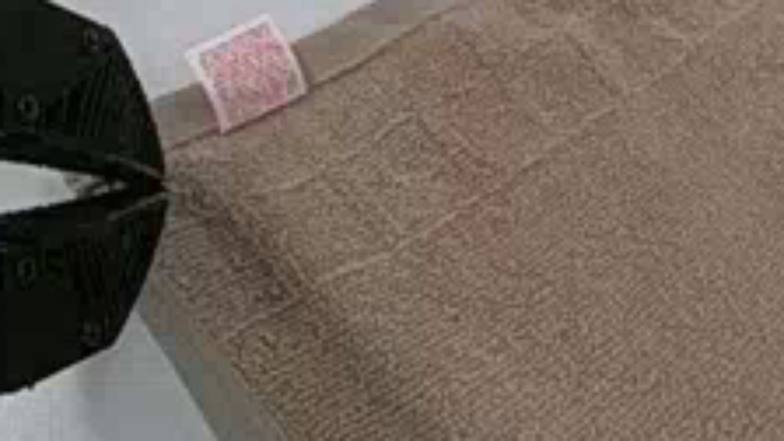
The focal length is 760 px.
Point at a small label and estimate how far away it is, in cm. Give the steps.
Position in the image: (250, 75)
Edges: (203, 93), (292, 51)
Apparent span = √((292 - 203)² + (93 - 51)²) = 98 px
True span ≈ 3.0 cm
Distance = focal length · true span / apparent span = 760 · 3.0 / 98 = 23.3 cm
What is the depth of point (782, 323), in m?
0.219
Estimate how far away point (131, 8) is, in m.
0.232
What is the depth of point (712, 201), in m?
0.235
